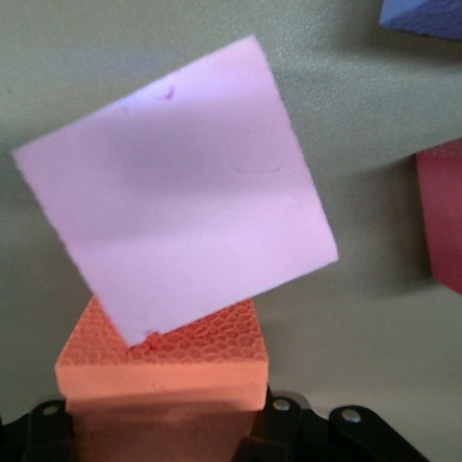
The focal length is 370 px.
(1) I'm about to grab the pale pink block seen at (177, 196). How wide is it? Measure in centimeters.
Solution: roughly 6.2 centimeters
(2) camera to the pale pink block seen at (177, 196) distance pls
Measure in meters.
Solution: roughly 0.090 meters
